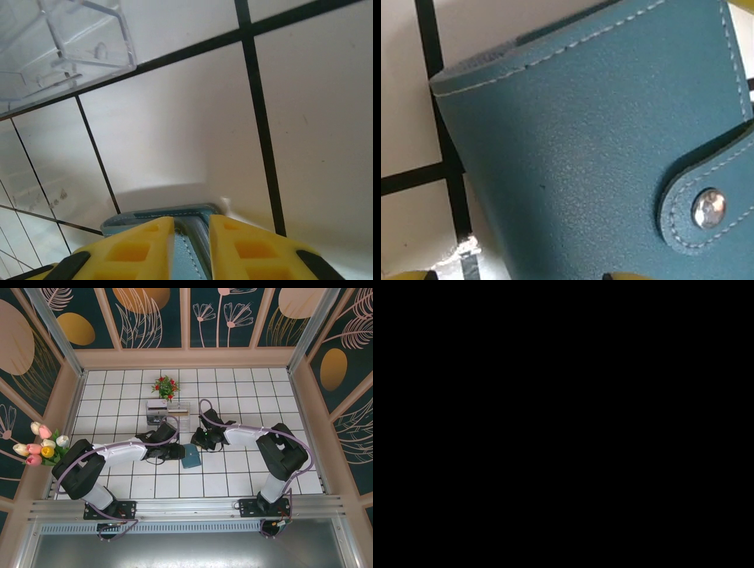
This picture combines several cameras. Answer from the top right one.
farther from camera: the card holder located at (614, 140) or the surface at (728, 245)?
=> the surface at (728, 245)
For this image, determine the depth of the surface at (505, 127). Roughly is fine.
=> 92mm
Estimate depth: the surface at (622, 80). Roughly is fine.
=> 101mm
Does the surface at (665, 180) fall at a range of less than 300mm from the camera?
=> yep
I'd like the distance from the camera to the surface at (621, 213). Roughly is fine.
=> 108mm
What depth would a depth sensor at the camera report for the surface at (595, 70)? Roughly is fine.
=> 98mm
